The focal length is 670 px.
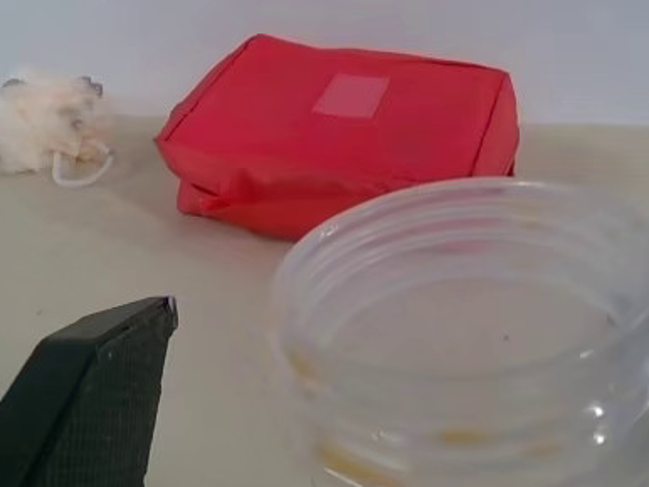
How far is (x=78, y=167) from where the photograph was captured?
55.6 cm

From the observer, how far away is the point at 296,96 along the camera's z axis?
523mm

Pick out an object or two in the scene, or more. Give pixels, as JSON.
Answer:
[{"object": "squat clear jar", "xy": [481, 360]}]

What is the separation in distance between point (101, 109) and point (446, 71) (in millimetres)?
295

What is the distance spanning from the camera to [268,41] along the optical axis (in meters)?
0.60

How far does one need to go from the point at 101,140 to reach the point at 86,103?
3.2cm

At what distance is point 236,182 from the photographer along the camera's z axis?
17.85 inches

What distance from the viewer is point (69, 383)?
0.07 m

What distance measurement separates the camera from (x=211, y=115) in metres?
0.49

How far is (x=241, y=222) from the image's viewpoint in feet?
1.53

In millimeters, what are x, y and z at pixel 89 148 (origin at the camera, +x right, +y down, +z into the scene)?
(-196, -79, 560)

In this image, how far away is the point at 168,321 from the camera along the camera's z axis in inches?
3.85

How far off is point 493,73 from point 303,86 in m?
0.16

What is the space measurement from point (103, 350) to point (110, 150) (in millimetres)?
530

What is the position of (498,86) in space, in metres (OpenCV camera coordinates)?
(0.144, -0.130, 0.555)
